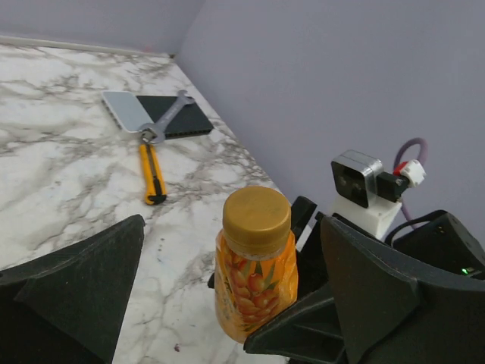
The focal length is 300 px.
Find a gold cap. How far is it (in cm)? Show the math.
Pixel: (256, 214)
Opposite edges: (256, 186), (256, 254)
Apparent size = 254 - 186 = 68 px
Physical size: about 4.0 cm
Distance from the camera = focal length * physical size / apparent size = 300 * 4.0 / 68 = 17.6 cm
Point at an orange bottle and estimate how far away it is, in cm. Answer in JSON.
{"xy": [256, 273], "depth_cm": 17.5}
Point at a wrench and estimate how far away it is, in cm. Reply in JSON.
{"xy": [152, 130], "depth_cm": 54.6}
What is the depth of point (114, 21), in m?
0.638
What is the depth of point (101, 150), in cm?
49.0
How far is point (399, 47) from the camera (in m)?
0.580
